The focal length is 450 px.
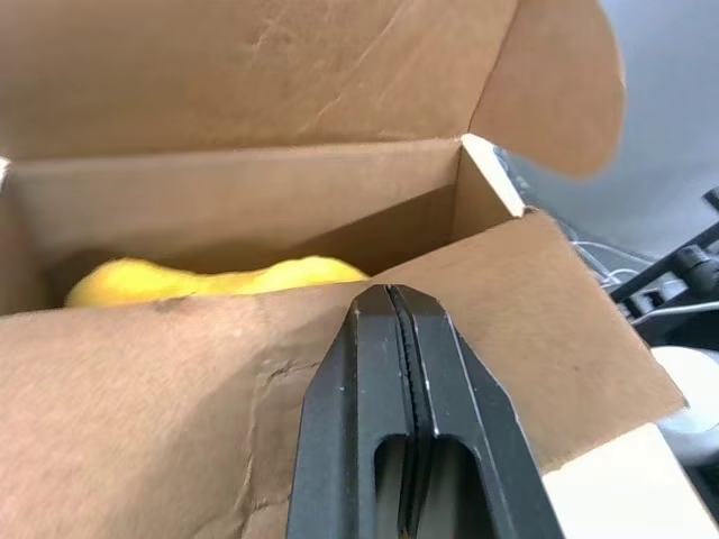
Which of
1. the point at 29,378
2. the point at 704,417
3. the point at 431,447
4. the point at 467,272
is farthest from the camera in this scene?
the point at 704,417

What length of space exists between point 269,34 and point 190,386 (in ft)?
0.297

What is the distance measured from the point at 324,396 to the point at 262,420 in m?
0.026

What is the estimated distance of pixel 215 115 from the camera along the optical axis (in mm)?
129

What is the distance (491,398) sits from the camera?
65 millimetres

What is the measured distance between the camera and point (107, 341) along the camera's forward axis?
0.295 ft

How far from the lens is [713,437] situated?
0.330 m

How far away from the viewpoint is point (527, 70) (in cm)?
14.1

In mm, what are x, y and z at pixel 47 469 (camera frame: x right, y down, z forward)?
(-51, 33, 73)

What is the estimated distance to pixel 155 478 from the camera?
0.256 feet

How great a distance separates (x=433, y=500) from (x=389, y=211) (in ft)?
0.407

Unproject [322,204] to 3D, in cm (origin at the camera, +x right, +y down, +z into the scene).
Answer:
(-1.3, -2.5, 16.4)

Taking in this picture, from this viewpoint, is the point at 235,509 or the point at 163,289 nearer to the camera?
the point at 235,509

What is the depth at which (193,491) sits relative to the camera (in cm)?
7.8

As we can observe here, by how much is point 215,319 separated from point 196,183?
0.211ft

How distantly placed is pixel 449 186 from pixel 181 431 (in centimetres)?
13.1

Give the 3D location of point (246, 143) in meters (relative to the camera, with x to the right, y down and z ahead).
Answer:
(-0.035, -0.041, 0.140)

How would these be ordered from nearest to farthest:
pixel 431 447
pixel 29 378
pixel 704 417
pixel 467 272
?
pixel 431 447 → pixel 29 378 → pixel 467 272 → pixel 704 417

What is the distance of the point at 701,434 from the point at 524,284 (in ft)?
1.102

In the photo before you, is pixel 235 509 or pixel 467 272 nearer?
pixel 235 509

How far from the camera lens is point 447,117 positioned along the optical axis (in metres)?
0.156

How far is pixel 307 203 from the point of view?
0.162 m
